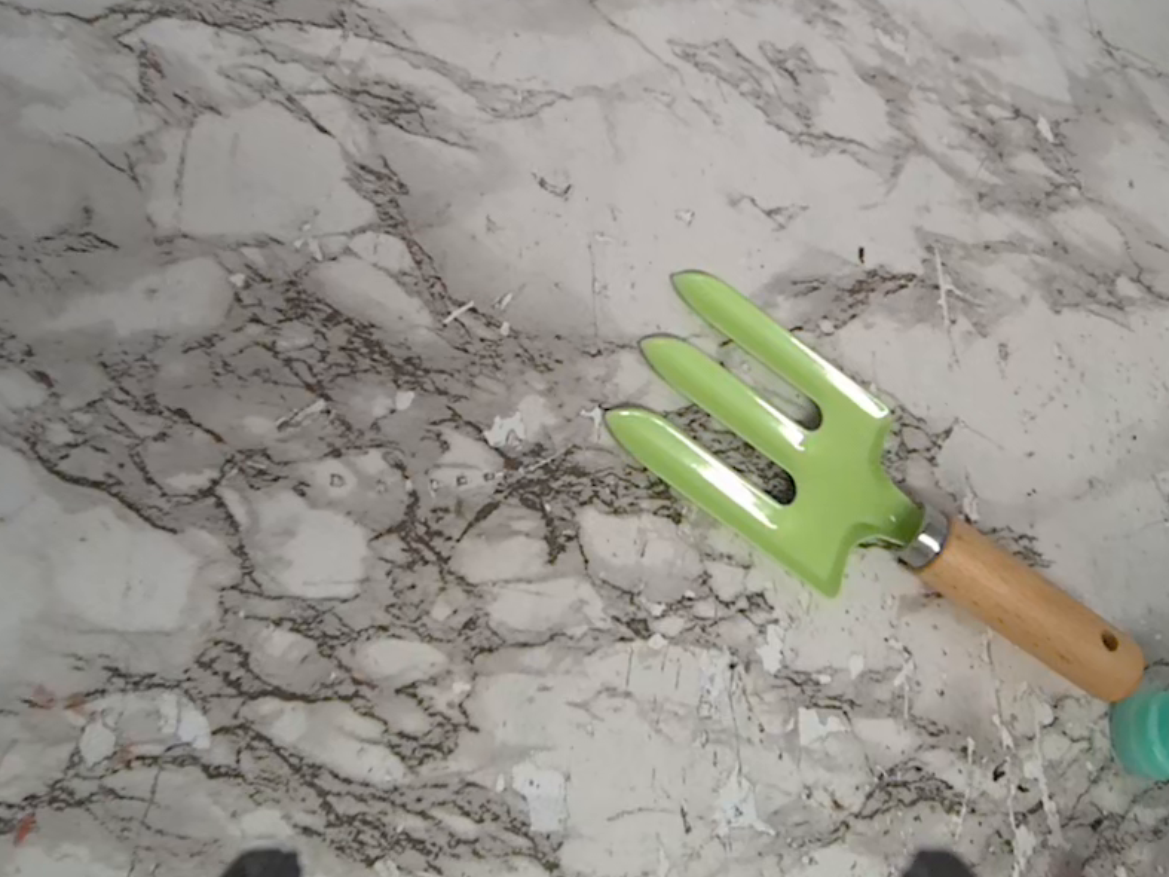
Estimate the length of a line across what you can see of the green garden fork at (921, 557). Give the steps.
True size: about 18.6 cm
Edge pixels: (644, 341), (1103, 699)
Apparent size = sqrt((1103 - 644)^2 + (699 - 341)^2) = 582 px
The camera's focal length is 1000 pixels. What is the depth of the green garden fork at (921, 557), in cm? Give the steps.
Depth = focal length * true size / apparent size = 1000 * 18.6 / 582 = 32.0 cm
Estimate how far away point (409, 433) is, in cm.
27.2
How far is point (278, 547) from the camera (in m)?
0.249
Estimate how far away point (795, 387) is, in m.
0.331
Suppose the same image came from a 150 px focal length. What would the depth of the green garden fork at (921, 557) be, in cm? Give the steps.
Depth = focal length * true size / apparent size = 150 * 18.6 / 582 = 4.8 cm
